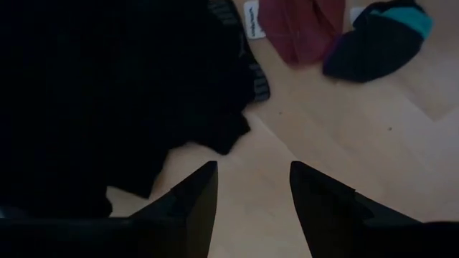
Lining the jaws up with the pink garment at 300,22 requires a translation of 67 mm right and 78 mm up.
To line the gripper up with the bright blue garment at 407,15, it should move 168 mm right and 83 mm up.
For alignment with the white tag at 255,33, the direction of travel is right.
